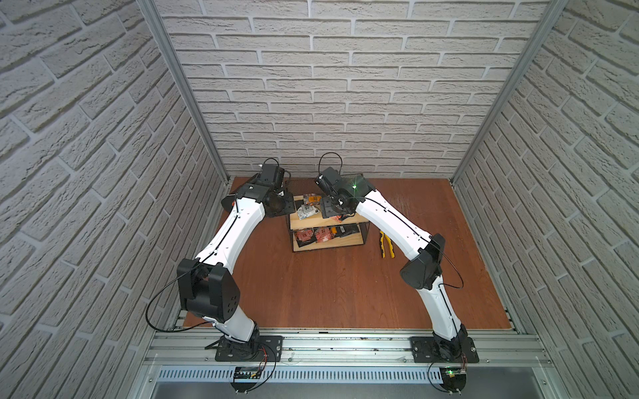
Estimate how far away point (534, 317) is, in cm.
79.4
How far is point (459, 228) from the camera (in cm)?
105.3
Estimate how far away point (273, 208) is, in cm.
69.0
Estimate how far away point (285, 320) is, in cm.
81.5
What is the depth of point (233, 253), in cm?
48.6
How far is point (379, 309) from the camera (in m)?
0.840
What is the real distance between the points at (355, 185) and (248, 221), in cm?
26.7
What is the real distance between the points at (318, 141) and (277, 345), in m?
0.818
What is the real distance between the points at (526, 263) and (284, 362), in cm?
86.1
